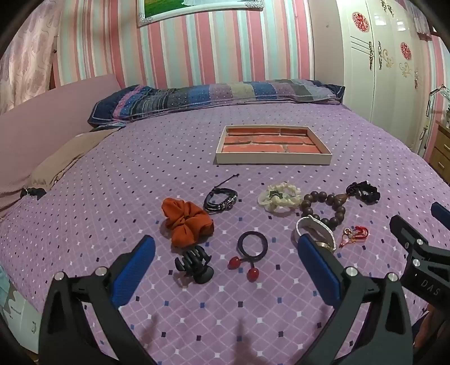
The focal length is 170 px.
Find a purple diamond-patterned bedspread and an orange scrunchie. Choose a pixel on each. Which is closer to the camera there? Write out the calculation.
Purple diamond-patterned bedspread: pixel (94, 216), depth: about 33.0 cm
Orange scrunchie: pixel (188, 222), depth: about 25.6 cm
Compare the depths: 25.6 < 33.0
Closer: orange scrunchie
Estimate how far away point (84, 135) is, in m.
0.903
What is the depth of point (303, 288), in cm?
19.2
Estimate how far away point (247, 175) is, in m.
0.427
